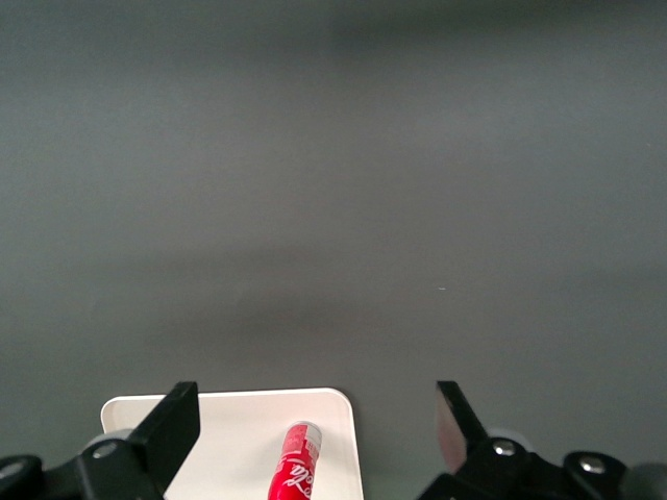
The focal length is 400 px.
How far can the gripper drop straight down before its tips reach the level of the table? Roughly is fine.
36 centimetres.
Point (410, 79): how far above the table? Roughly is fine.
0 centimetres.
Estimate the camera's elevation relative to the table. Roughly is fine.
49 centimetres.
